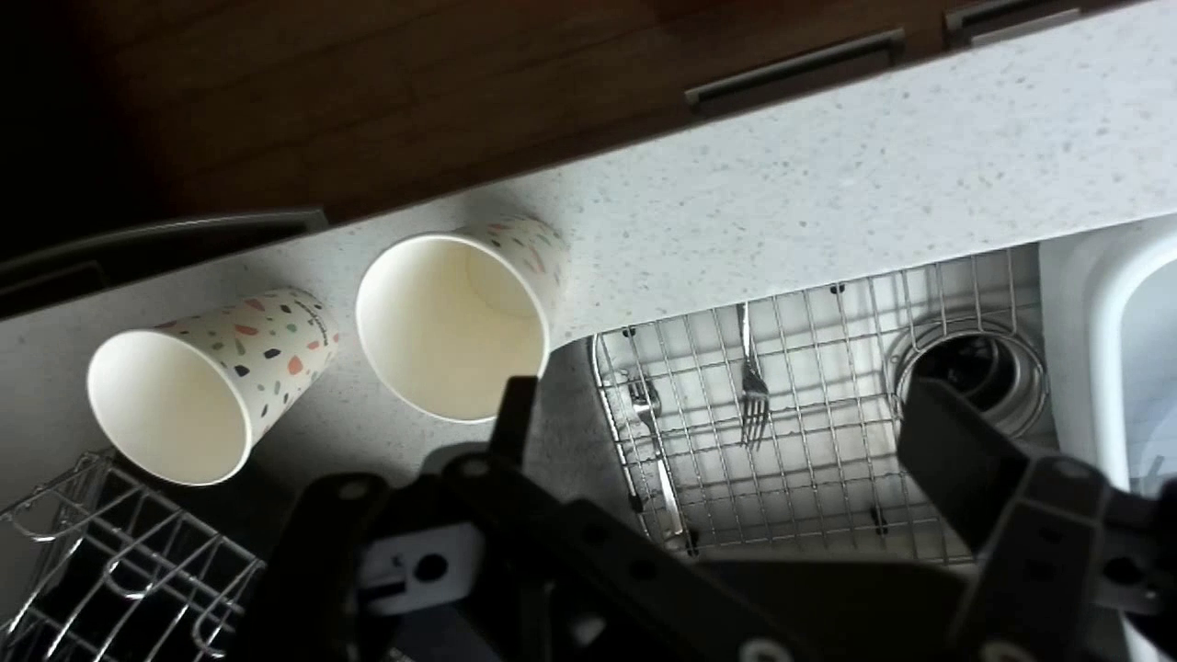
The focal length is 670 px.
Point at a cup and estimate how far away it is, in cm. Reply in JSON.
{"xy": [194, 380], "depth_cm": 38.7}
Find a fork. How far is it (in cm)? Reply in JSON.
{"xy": [754, 398], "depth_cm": 63.5}
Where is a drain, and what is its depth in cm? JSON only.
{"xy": [966, 352], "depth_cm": 62.6}
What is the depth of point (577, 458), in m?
0.614
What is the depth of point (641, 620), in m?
0.076
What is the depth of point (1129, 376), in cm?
53.5
